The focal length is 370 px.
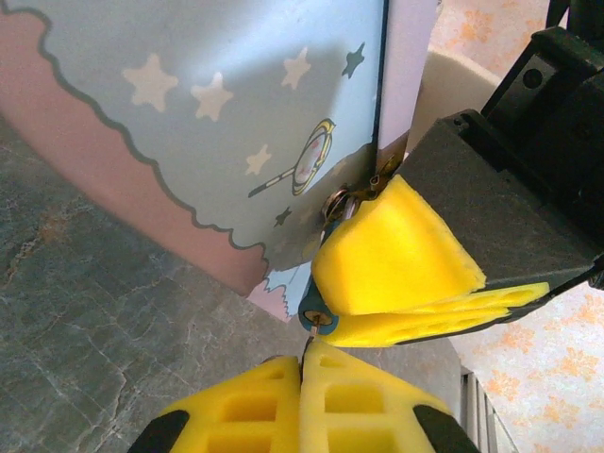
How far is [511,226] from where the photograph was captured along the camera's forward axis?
0.097 m

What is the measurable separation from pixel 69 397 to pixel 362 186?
0.136 metres

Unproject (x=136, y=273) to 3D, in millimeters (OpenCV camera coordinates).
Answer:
(-83, 24, 191)

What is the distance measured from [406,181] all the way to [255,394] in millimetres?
65

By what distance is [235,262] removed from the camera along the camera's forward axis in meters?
0.103

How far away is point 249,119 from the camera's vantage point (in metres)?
0.071

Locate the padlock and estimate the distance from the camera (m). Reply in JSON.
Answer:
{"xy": [317, 319], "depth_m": 0.102}

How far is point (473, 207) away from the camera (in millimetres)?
99

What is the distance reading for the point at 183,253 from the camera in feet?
0.275

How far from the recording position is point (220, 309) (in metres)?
0.229

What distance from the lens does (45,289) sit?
0.497ft

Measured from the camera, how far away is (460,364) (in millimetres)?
624

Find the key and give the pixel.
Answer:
[306,347]

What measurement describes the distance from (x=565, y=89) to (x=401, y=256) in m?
0.076

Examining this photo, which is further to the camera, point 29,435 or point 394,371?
point 394,371

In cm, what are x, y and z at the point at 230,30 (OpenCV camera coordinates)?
(-1.0, -3.0, 5.7)

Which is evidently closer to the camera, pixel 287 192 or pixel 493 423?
pixel 287 192

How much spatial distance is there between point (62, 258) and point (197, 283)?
77 mm
